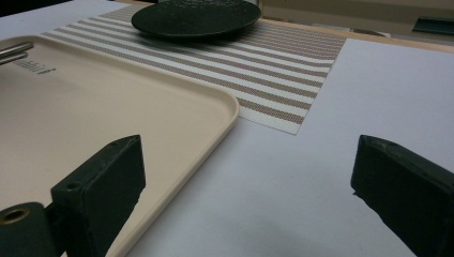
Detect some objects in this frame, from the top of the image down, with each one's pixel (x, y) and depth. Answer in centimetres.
1. dark green plate: [171, 18]; 39.8 cm
2. striped placemat: [275, 73]; 26.9 cm
3. beige tray: [60, 104]; 22.8 cm

